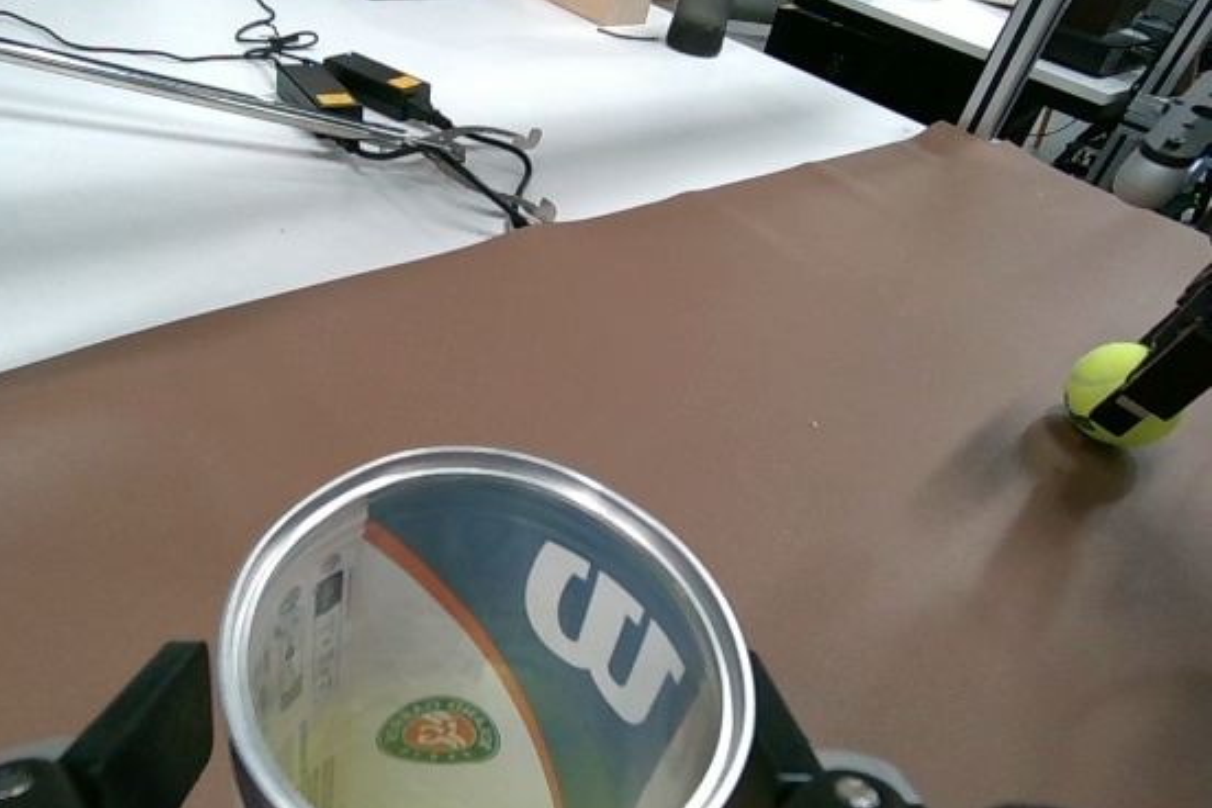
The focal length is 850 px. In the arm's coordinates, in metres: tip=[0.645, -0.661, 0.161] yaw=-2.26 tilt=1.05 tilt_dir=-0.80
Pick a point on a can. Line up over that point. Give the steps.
Can: pixel (486, 677)
Going straight down, the gripper lands at: (449, 755)
Gap right in the picture ≈ 0.005 m
Gap up in the picture ≈ 0.008 m
Picture right, in the arm's axes = (cos(yaw), sin(yaw)) = (cos(-2.26), sin(-2.26)) = (-0.636, -0.772)
Picture up, in the arm's axes = (-sin(yaw), cos(yaw)) = (0.772, -0.636)
Move = gap right × picture right + gap up × picture up = 0.005 × (-0.636, -0.772) + 0.008 × (0.772, -0.636) = (0.003, -0.009) m
Goal = tip + move = (0.645, -0.661) + (0.003, -0.009) = (0.648, -0.670) m
Length of the move = √(0.003² + (-0.009)²) = 0.009 m
Lined up to begin with (within 0.02 m)? 0.009 < 0.02, so yes
